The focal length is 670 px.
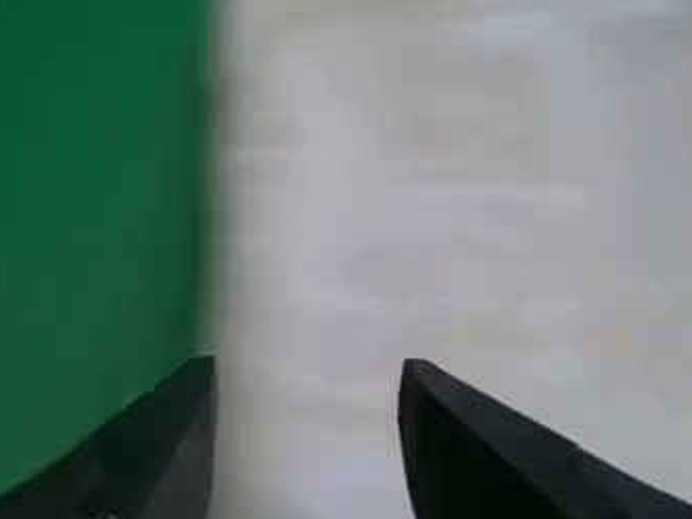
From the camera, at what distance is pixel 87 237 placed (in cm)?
20.7

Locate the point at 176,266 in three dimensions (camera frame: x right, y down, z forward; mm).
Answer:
(-56, 2, 214)

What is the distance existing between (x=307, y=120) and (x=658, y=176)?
0.156 metres

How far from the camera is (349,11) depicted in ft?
0.951

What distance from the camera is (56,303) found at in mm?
194

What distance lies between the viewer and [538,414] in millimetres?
238

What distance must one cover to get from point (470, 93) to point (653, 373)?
0.425 ft

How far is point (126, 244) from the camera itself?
0.211 meters

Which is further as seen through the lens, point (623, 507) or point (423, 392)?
point (423, 392)

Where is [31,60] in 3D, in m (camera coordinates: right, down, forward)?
(-0.113, -0.072, 0.226)

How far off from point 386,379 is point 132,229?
3.82 inches

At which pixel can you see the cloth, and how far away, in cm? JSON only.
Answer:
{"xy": [530, 206], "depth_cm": 27.7}

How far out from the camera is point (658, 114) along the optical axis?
329 mm

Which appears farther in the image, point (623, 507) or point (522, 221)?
point (522, 221)

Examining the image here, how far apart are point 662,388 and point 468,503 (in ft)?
0.680

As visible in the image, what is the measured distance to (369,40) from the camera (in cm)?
28.6

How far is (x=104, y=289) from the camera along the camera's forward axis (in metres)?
0.202

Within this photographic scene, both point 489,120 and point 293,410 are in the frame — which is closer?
point 293,410
